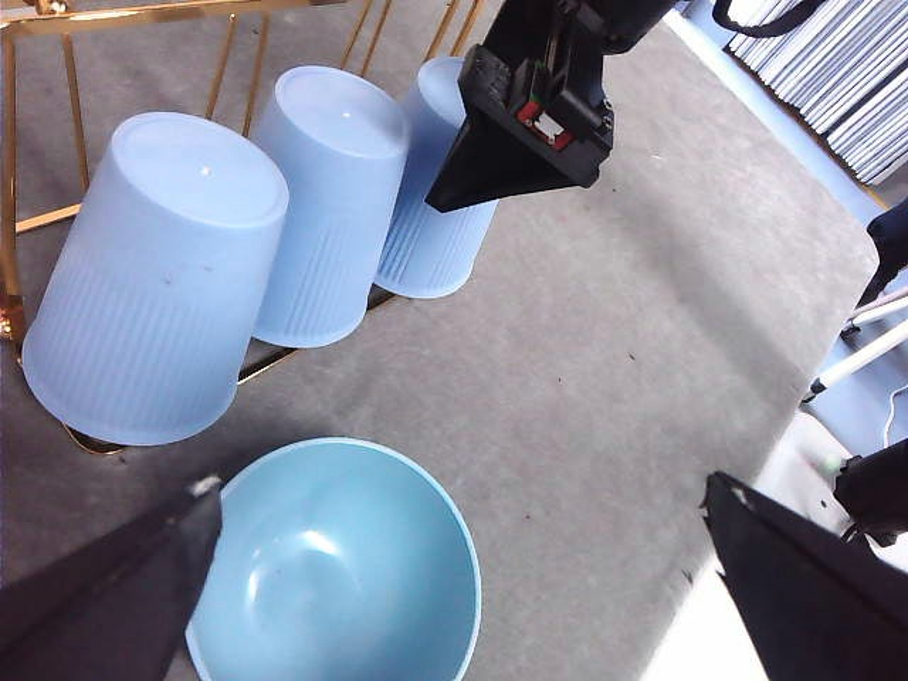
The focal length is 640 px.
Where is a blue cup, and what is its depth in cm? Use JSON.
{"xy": [332, 131], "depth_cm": 25.2}
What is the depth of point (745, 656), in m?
0.396
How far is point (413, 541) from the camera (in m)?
0.300
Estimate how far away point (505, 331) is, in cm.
44.8
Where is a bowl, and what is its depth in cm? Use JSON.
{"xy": [345, 573], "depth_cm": 30.2}
